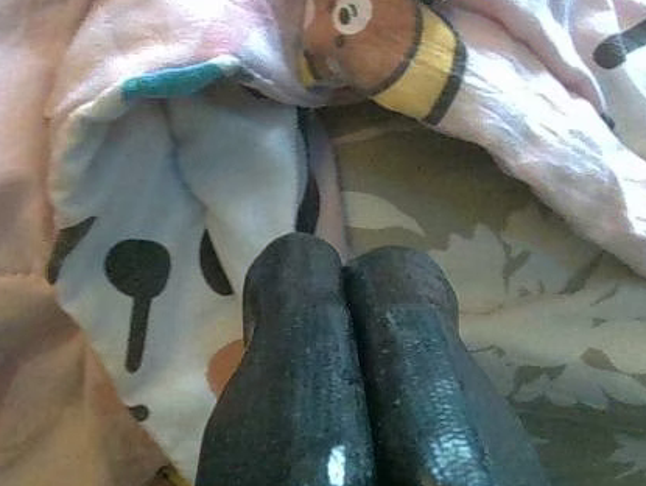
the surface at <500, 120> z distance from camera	7.2 inches.
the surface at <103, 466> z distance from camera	9.5 inches.
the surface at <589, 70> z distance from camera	8.2 inches.
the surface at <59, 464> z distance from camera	9.6 inches.
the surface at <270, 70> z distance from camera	6.7 inches.
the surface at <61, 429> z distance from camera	9.3 inches.
